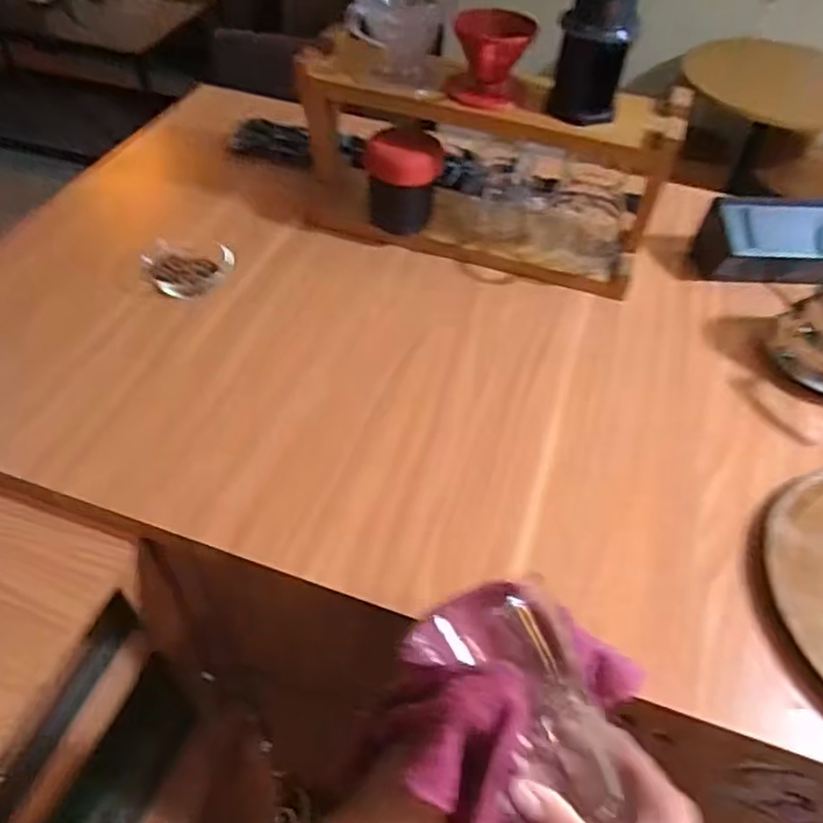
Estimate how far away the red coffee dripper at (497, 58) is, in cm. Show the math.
Opposite edges: (492, 8), (492, 108)
True size ≈ 11.1 cm
Size in pixels = 108 − 8 = 100 px
Focal length ≈ 670 px
Depth = focal length × true size / size in pixels = 670 × 11.1 / 100 = 74.4 cm
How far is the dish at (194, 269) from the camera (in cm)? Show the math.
Opposite edges: (141, 266), (234, 266)
True size ≈ 11.3 cm
Size in pixels = 234 − 141 = 93 px
Depth = focal length × true size / size in pixels = 670 × 11.3 / 93 = 81.4 cm
